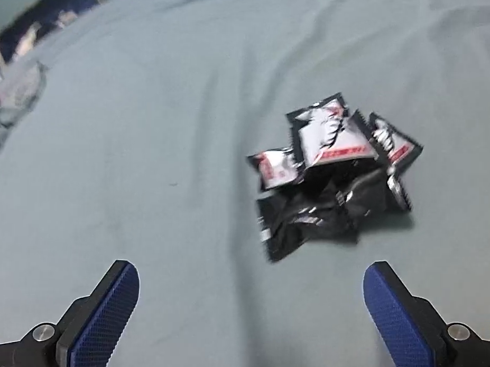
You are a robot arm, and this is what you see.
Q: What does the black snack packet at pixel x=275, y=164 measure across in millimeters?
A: roughly 29 mm
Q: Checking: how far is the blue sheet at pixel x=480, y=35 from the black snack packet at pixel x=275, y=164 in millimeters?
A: roughly 325 mm
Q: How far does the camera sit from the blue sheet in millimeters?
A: roughly 313 mm
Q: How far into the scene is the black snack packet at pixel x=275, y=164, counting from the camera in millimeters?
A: roughly 251 mm
